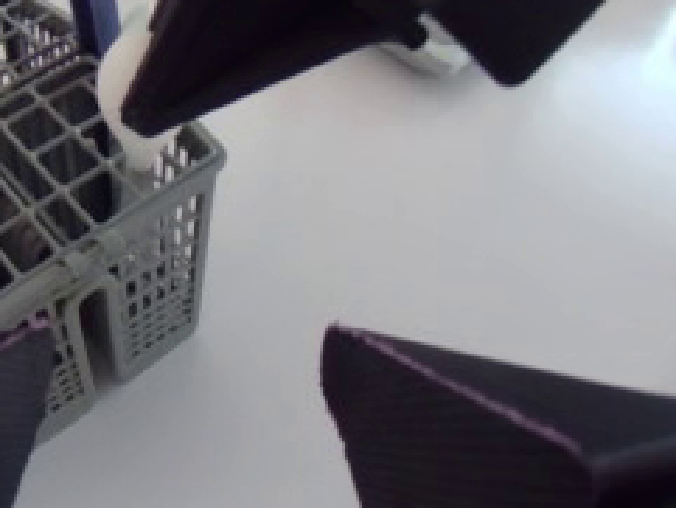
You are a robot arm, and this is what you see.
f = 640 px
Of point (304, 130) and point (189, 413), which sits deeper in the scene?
Point (304, 130).
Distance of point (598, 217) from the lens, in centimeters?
39.9cm.
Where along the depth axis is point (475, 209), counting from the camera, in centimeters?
37.9cm.
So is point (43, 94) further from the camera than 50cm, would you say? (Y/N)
N.
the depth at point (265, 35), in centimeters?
12.8cm.
